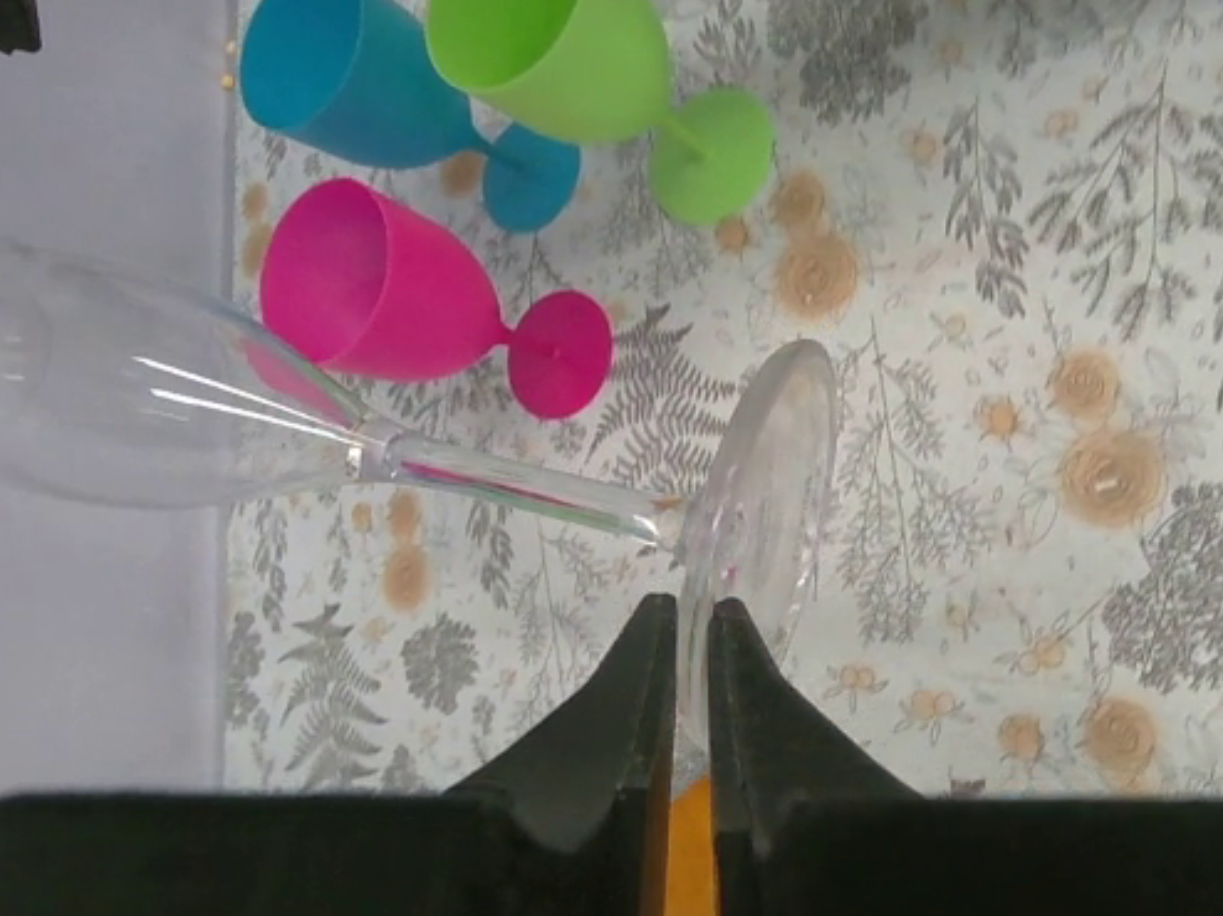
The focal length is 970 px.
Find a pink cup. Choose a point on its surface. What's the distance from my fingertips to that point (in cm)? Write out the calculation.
Where the fingertips would meet: at (690, 615), depth ≈ 14.9 cm
Pink cup: at (330, 290), depth ≈ 45.8 cm
Ahead = object depth - fingertip depth = 45.8 - 14.9 = 30.9 cm
Right of the fingertips ≈ -18.0 cm
Down from the fingertips ≈ -11.6 cm
Total distance = sqrt(ahead^2 + right^2 + down^2) = sqrt(30.9^2 + (-18.0)^2 + (-11.6)^2) = 37.6 cm
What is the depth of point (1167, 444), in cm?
39.6
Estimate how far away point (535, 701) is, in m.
0.54
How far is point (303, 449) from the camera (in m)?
0.18
